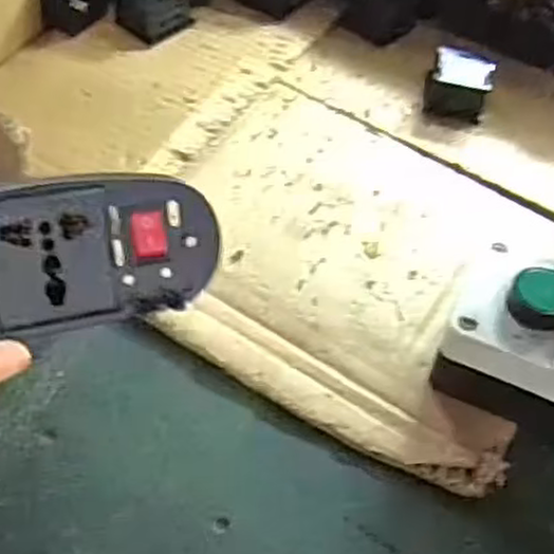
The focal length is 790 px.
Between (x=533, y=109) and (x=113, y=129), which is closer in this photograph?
(x=113, y=129)

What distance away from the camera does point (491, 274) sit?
38.7 centimetres

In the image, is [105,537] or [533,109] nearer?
[105,537]

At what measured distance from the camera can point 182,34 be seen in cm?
53.9

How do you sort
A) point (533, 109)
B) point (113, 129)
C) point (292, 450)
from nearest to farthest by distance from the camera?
point (292, 450), point (113, 129), point (533, 109)

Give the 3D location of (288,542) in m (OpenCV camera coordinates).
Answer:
(0.005, 0.117, 0.346)

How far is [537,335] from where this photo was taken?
0.360m

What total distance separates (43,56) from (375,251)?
0.260 metres

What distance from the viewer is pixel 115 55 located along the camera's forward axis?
1.716 ft

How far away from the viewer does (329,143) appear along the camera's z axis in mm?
492

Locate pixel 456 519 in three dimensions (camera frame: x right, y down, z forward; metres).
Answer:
(0.082, 0.111, 0.361)

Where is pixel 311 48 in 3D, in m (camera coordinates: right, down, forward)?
(0.024, -0.158, 0.548)

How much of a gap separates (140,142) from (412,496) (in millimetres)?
256

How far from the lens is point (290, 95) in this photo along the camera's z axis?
1.687 ft

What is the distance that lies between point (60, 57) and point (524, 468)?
15.00 inches

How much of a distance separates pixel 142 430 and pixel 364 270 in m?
0.150

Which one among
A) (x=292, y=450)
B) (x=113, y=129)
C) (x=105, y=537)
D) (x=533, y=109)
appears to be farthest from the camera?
(x=533, y=109)

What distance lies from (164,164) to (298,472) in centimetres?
19.8

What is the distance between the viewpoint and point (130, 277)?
26.7cm

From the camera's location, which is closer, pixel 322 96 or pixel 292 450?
pixel 292 450

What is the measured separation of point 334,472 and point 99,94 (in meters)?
0.280

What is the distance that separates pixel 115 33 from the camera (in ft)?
1.767

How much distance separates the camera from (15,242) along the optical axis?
0.248m
